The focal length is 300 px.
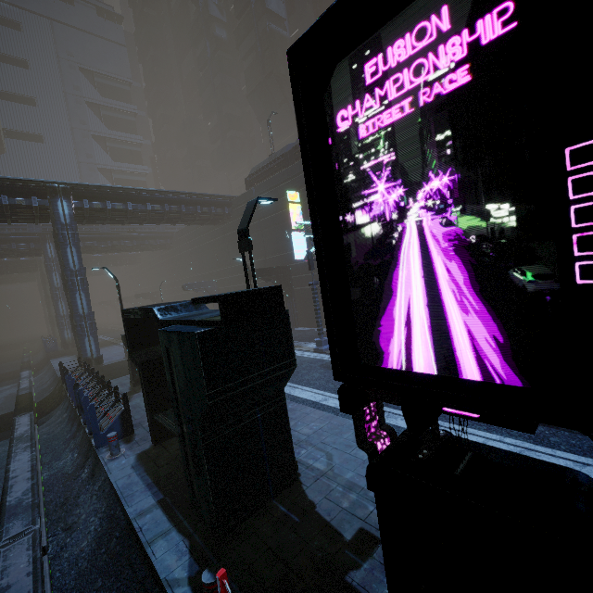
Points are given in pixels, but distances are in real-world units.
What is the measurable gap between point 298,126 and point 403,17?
3.56 feet

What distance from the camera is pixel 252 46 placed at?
3959cm

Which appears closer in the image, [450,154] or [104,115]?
[450,154]

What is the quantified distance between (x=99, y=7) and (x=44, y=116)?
2578 centimetres

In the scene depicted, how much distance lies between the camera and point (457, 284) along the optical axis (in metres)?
2.10

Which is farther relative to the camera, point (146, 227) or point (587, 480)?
point (146, 227)

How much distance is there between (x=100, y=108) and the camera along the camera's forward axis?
185ft

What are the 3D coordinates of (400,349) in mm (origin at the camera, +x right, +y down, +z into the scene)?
(878, 449, 2498)

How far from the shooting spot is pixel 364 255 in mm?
2613

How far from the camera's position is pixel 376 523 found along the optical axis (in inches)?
182

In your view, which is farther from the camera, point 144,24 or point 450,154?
point 144,24

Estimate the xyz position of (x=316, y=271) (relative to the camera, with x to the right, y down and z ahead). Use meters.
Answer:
(1.42, -1.82, 21.14)

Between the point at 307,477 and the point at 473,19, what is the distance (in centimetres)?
672

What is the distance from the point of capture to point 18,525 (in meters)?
6.27

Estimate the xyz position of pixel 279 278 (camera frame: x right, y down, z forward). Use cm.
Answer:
(-128, -135, 2211)

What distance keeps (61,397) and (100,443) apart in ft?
30.9

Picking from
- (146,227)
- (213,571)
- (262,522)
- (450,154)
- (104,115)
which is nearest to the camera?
(450,154)

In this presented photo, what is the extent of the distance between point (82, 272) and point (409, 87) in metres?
23.1

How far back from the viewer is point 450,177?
2020 mm

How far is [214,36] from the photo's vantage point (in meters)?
45.4

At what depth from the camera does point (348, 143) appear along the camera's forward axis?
2555mm

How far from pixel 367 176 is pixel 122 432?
9.90 m

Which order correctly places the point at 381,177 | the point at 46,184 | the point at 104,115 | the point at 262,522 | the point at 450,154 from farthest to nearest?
the point at 104,115 > the point at 46,184 > the point at 262,522 > the point at 381,177 > the point at 450,154
